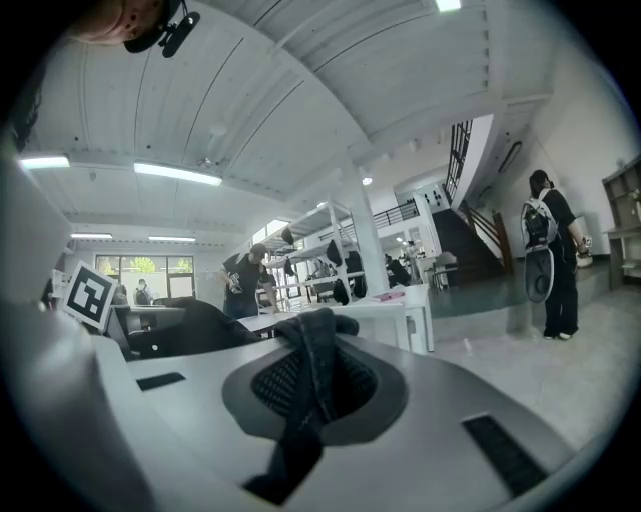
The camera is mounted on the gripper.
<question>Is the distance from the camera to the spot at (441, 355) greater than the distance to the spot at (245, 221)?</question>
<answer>no</answer>
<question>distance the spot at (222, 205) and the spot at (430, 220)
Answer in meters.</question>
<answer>about 4.60 m</answer>
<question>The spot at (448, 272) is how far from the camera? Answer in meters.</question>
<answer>about 2.74 m</answer>
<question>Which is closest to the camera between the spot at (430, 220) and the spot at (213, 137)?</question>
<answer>the spot at (213, 137)</answer>
